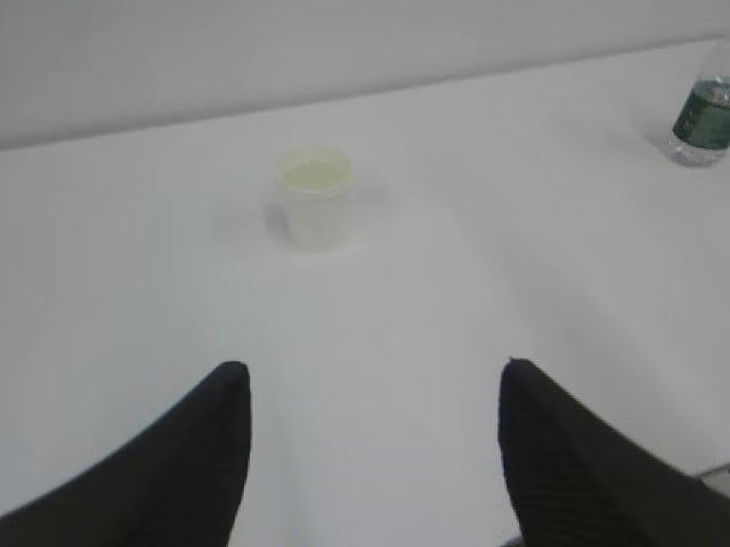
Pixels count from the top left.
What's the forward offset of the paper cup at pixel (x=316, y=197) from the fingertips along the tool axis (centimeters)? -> approximately 36.6 cm
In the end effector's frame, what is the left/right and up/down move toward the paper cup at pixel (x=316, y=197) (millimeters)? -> 47 mm left and 54 mm down
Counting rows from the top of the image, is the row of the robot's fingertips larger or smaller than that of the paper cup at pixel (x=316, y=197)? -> larger
